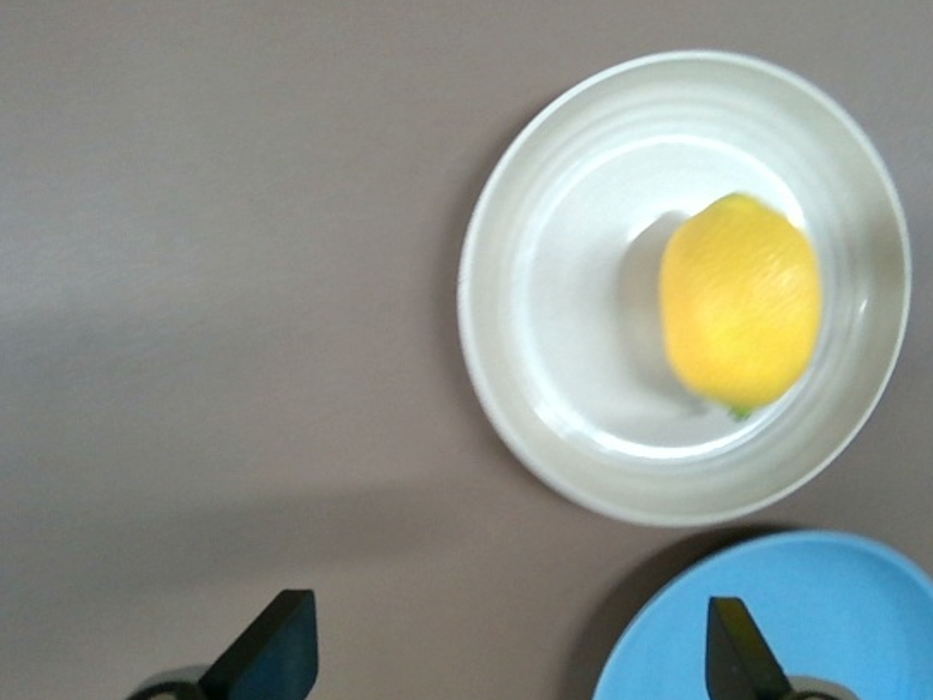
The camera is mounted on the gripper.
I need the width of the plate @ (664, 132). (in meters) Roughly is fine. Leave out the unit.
0.20
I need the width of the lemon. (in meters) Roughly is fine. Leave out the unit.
0.06
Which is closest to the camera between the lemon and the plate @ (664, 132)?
lemon
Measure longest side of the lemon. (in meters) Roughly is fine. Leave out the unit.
0.09
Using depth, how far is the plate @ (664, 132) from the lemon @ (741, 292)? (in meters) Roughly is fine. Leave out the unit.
0.09
